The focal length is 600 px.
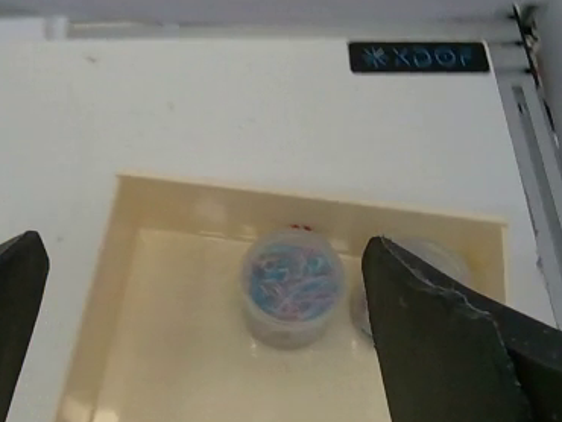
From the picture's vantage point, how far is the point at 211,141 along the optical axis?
437 millimetres

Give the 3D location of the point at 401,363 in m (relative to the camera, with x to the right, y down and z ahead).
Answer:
(0.024, 0.031, 0.125)

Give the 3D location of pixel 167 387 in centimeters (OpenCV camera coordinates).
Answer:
(-6.9, 10.7, 35.9)

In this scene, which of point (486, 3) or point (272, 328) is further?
point (486, 3)

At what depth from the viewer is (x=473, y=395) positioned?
0.296 feet

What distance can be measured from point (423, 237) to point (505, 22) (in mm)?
263

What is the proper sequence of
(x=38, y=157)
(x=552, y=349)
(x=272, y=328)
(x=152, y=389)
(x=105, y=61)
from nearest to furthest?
(x=552, y=349) < (x=272, y=328) < (x=152, y=389) < (x=38, y=157) < (x=105, y=61)

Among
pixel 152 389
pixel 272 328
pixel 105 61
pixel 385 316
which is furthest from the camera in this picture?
pixel 105 61

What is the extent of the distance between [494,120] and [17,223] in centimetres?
35.7

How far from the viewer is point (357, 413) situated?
1.179 feet

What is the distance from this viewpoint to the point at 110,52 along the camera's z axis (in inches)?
18.47

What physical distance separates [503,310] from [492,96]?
1.313 feet

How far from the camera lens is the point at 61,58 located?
0.465 metres

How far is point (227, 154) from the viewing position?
434mm

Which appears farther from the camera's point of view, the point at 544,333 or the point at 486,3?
the point at 486,3

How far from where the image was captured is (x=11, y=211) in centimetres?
40.4

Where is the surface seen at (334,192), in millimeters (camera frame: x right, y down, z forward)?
(37, -14, 425)

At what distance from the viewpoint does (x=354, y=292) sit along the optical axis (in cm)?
39.2

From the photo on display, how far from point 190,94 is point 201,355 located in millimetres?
200

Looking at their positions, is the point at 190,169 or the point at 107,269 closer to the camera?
the point at 107,269

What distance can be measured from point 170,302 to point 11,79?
22.9 centimetres

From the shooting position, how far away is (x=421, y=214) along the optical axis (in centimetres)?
34.2

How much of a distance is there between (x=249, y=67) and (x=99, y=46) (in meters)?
0.125
